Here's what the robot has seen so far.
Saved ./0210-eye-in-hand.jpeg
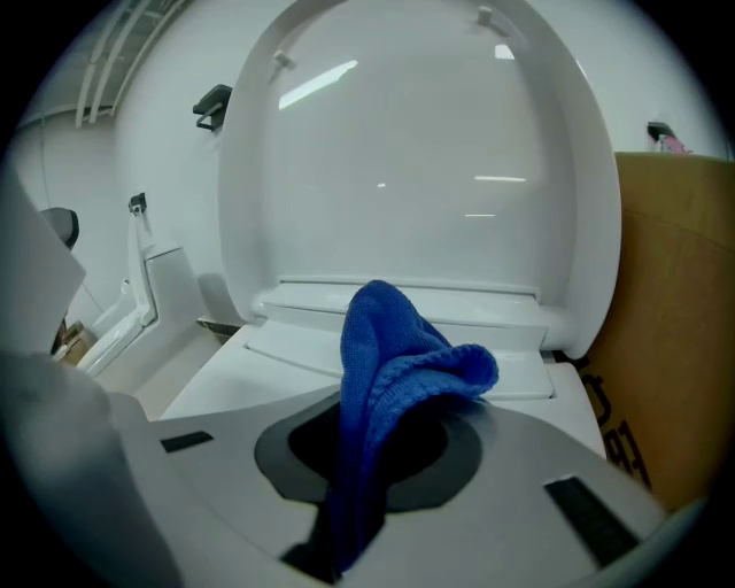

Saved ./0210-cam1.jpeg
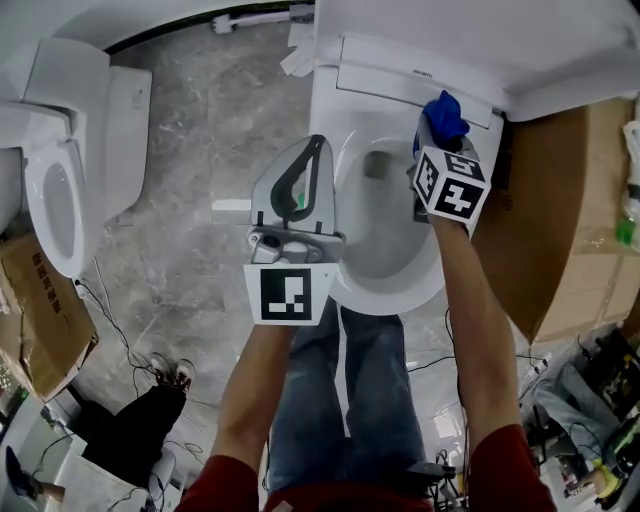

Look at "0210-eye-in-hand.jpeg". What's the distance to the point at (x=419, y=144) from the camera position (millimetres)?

The point at (x=419, y=144) sits about 125mm away.

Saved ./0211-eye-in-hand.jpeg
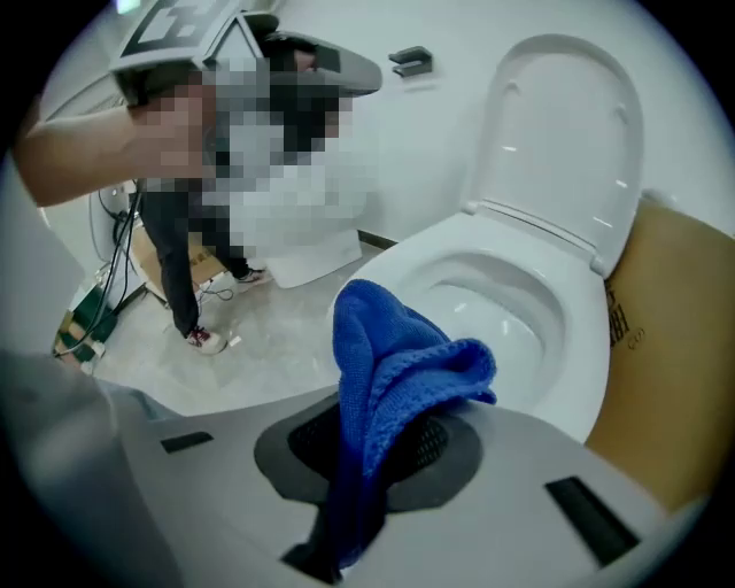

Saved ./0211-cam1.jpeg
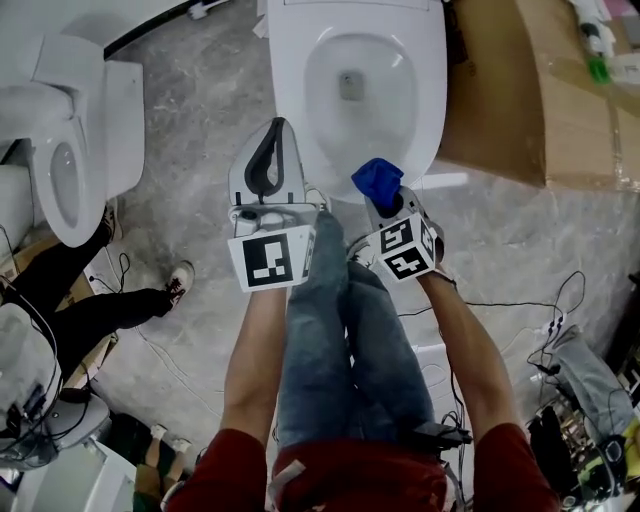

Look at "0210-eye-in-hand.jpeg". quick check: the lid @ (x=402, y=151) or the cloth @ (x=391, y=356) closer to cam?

I'd say the cloth.

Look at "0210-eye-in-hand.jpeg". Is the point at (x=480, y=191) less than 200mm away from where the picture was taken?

yes

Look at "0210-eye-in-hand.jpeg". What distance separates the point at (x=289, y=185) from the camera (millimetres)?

175mm or so.

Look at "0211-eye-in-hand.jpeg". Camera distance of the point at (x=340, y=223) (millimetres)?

About 960mm.

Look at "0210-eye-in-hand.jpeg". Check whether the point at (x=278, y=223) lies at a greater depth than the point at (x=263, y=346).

yes

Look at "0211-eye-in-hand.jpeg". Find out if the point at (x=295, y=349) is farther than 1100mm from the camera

no

